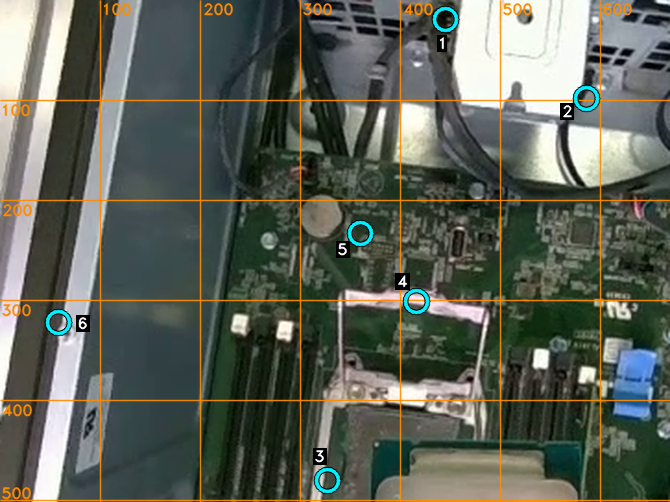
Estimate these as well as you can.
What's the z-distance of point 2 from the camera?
Around 0.351 m.

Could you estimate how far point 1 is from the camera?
Its depth is about 0.291 m.

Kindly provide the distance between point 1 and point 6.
About 0.183 m, straight-line.

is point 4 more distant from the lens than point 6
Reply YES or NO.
YES.

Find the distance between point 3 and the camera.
Roughly 0.338 m from the viewpoint.

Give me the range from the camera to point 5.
Point 5 sits about 0.348 m away.

